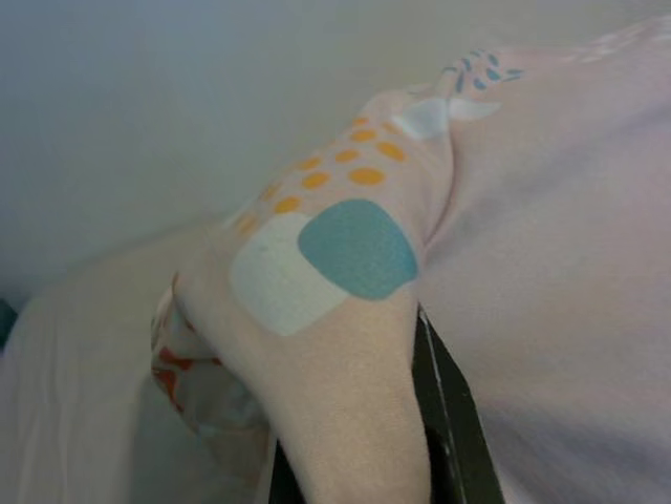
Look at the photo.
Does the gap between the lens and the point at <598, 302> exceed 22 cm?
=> No.
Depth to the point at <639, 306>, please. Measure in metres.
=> 0.096 m.
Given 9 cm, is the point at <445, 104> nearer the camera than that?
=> No.
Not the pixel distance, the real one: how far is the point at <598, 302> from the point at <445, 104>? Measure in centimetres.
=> Looks like 6.9 cm.
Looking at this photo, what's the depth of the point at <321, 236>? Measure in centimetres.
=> Roughly 8.0 cm from the viewpoint.
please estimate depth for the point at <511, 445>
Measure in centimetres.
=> 8.6 cm from the camera.
